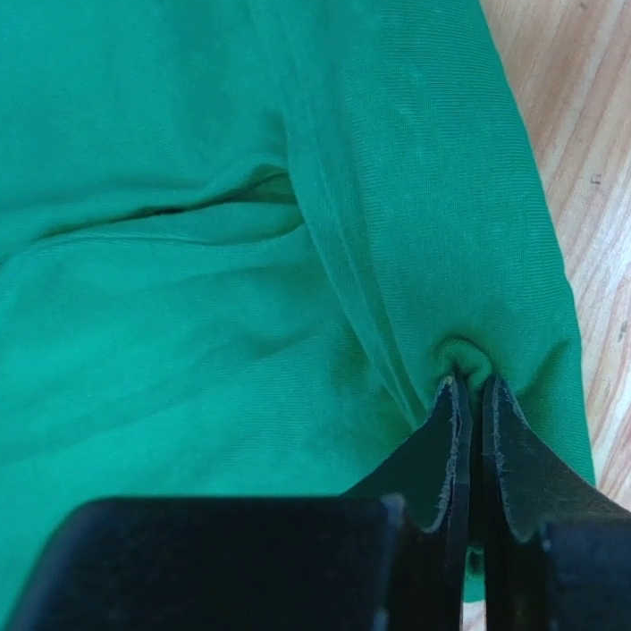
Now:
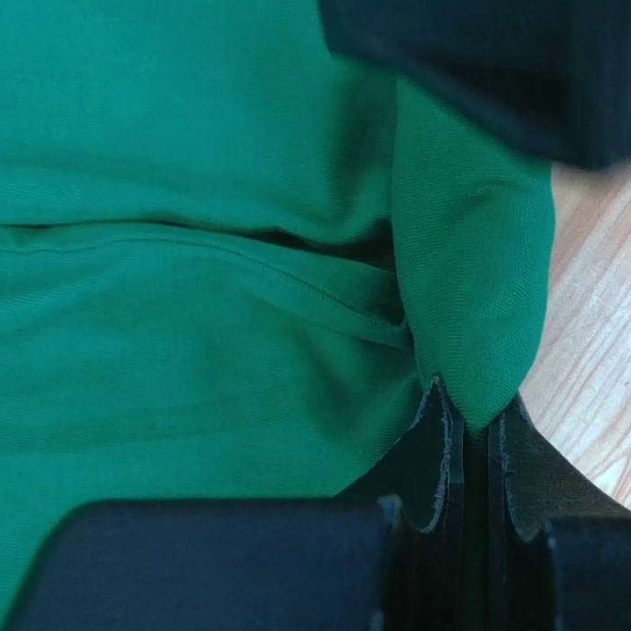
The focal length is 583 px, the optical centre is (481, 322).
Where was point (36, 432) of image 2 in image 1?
[37, 516]
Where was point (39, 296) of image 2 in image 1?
[17, 406]
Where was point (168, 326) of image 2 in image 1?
[114, 417]
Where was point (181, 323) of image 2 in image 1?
[123, 413]
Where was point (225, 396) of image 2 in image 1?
[167, 473]
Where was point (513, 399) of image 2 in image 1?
on the gripper
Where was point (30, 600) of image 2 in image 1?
on the gripper
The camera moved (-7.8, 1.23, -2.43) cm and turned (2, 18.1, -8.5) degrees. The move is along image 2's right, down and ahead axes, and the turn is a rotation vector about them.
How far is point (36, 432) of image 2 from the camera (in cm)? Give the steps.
In image 1: (37, 516)
Lens distortion: too large to triangulate
Depth: about 14.7 cm
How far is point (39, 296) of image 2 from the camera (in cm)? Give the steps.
In image 1: (17, 406)
Lens distortion: too large to triangulate
Depth: about 14.4 cm
